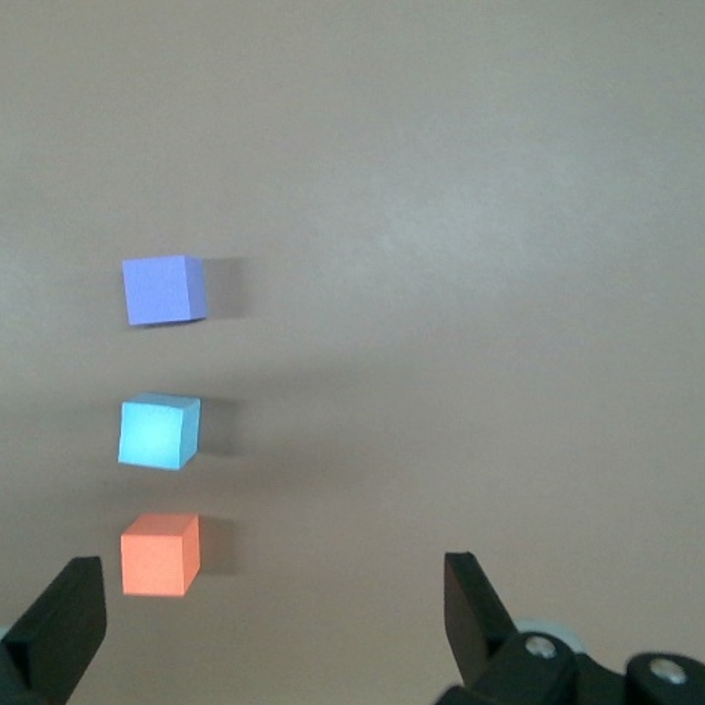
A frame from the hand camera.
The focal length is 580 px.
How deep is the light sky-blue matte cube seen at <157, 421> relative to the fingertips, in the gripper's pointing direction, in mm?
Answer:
378 mm
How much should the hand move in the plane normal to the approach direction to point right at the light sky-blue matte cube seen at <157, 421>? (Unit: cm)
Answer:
left: 13.2 cm; down: 4.9 cm
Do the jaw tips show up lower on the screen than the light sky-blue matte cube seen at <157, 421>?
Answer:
yes
